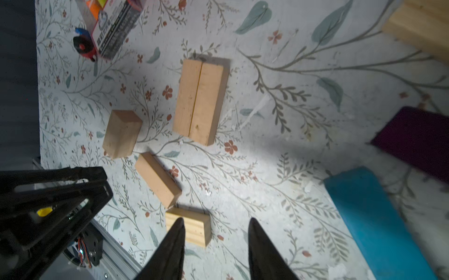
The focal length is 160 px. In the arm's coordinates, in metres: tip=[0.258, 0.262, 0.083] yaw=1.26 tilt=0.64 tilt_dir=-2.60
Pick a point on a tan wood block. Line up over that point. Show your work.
Tan wood block: pixel (125, 121)
Spot straight below the gripper: (250, 185)
Error right in the picture ≈ -0.160 m
Error up in the picture ≈ 0.062 m
Picture right, in the arm's axes = (cos(yaw), sin(yaw)) = (cos(1.26), sin(1.26)) = (0.306, 0.952)
Picture up, in the arm's axes = (-sin(yaw), cos(yaw)) = (-0.952, 0.306)
Move = error right × picture right + error up × picture up = -0.160 × (0.306, 0.952) + 0.062 × (-0.952, 0.306) = (-0.108, -0.133) m
Goal = tip + move = (0.258, 0.262) + (-0.108, -0.133) = (0.150, 0.129) m
Distance to move = √((-0.108)² + (-0.133)²) = 0.171 m
Lined up already (within 0.02 m)? 0.171 ≥ 0.02, so no
